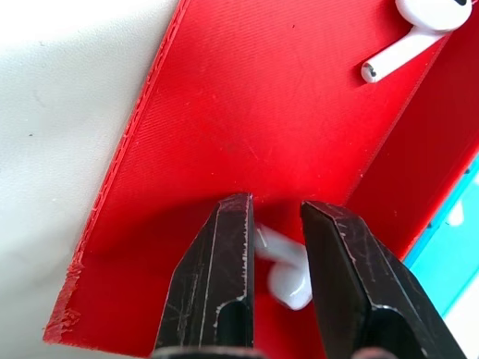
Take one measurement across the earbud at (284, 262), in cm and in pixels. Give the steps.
Physical span ≈ 2.3 cm
Opposite edges: (275, 231), (299, 309)
Span in the image = √((299 − 275)² + (309 − 231)²) = 82 px
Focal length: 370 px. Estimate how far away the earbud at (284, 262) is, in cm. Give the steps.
Distance from the camera = focal length × physical span / span in the image = 370 × 2.3 / 82 = 10.4 cm
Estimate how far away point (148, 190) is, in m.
0.099
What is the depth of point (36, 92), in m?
0.087
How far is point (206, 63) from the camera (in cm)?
9.1
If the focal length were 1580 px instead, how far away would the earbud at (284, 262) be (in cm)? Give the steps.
Distance from the camera = focal length × physical span / span in the image = 1580 × 2.3 / 82 = 44.3 cm
